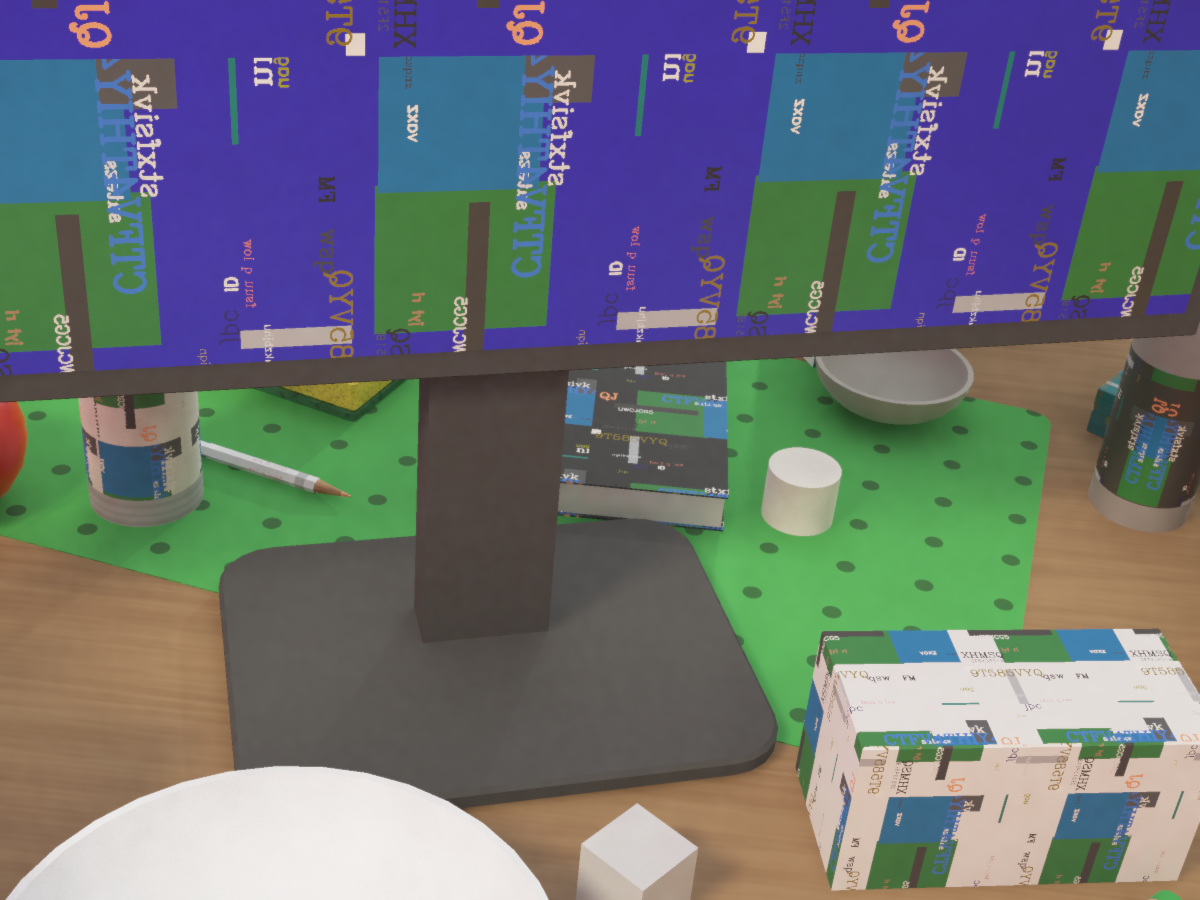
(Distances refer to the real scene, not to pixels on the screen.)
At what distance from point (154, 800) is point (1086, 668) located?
0.344m

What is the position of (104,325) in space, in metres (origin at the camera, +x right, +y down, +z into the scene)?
(-0.173, -0.044, 0.575)

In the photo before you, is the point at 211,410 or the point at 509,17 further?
the point at 211,410

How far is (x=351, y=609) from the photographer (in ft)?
2.350

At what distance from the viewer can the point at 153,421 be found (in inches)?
29.23

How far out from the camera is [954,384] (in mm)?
917

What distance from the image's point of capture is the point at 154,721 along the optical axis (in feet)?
2.176

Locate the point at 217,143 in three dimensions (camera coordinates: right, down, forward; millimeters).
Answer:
(-128, -102, 549)

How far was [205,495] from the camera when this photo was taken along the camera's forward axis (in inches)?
31.35

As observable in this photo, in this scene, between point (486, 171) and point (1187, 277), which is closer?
point (486, 171)

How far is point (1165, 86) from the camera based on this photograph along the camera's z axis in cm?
62.7

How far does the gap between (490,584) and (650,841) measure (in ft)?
0.485

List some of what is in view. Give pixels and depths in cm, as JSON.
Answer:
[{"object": "box", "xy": [1000, 757], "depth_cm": 58.6}, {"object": "bowl", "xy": [897, 383], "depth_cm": 93.5}]

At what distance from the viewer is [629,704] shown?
67.9cm

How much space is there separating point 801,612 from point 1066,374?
30.5 cm

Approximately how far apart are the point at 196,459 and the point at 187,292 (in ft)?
0.701

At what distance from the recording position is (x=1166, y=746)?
59.2cm

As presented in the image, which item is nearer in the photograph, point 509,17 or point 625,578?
point 509,17
